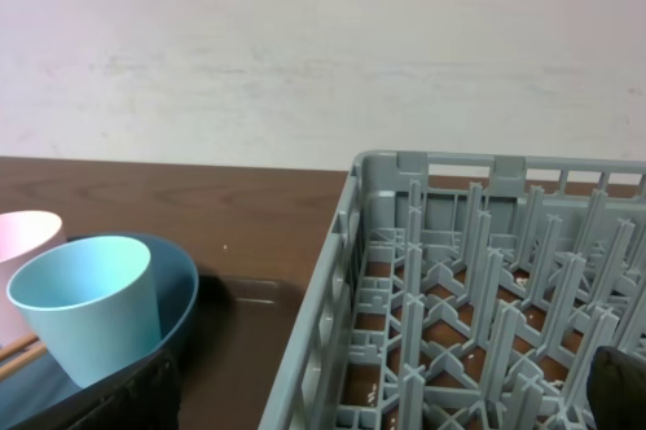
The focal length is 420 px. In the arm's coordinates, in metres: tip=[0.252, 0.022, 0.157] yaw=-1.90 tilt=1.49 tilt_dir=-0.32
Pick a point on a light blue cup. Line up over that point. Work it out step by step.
Light blue cup: at (80, 292)
Where the gripper would land: below the picture
Offset right in the picture ≈ -0.200 m
Offset up in the picture ≈ 0.157 m
Picture right, in the arm's axes = (cos(yaw), sin(yaw)) = (cos(-1.90), sin(-1.90)) = (-0.323, -0.946)
Picture up, in the arm's axes = (-sin(yaw), cos(yaw)) = (0.946, -0.323)
Move = offset right * picture right + offset up * picture up = -0.200 * (-0.323, -0.946) + 0.157 * (0.946, -0.323) = (0.213, 0.138) m
Target = tip + move = (0.252, 0.022) + (0.213, 0.138) = (0.465, 0.160) m
Length of the move = sqrt(0.213^2 + 0.138^2) = 0.254 m
Already lined up (within 0.02 m)? 0.254 >= 0.02, so no
